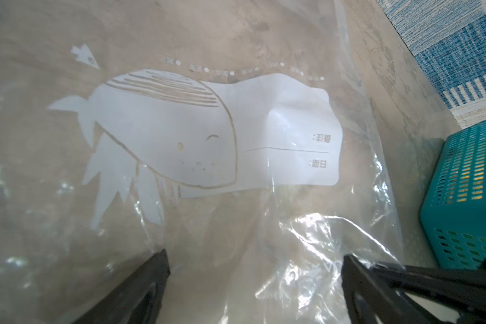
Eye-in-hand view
how far the turquoise basket located at (474, 212) from gripper fingers
A) 51.4 cm
B) 28.2 cm
B) 28.2 cm
